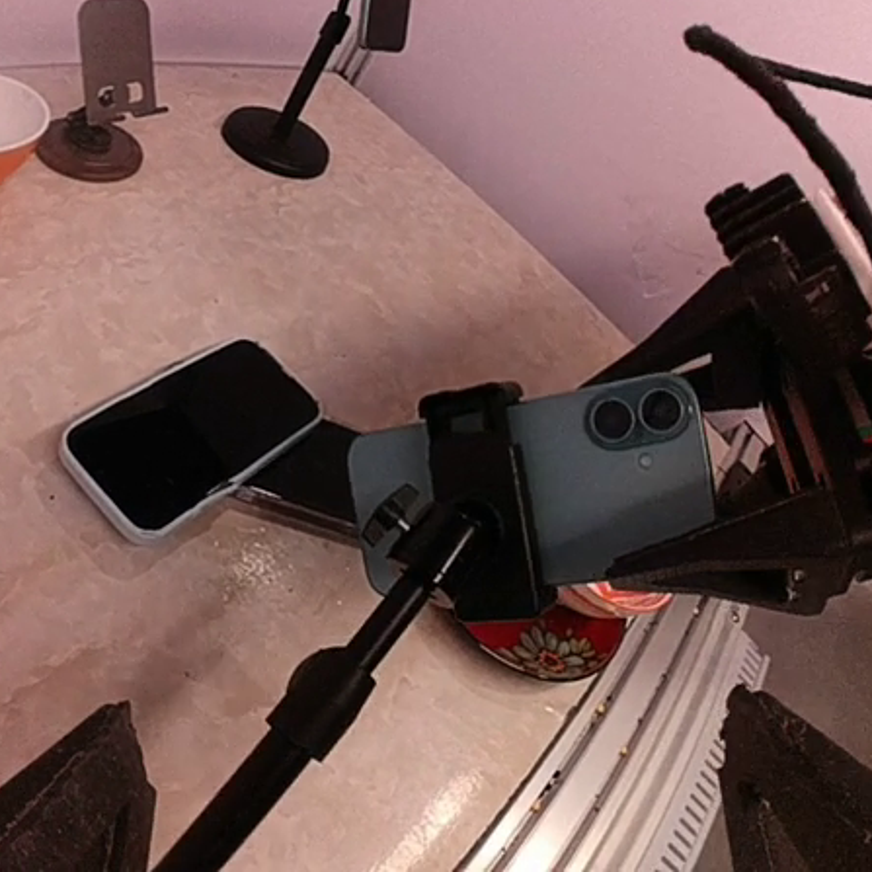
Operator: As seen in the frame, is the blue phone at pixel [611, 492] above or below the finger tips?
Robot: above
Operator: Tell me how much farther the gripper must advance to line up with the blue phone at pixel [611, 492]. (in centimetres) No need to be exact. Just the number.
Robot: 10
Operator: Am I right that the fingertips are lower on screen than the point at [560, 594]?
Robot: yes
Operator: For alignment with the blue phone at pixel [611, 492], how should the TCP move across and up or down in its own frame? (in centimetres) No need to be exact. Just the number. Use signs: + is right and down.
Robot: [5, 2]
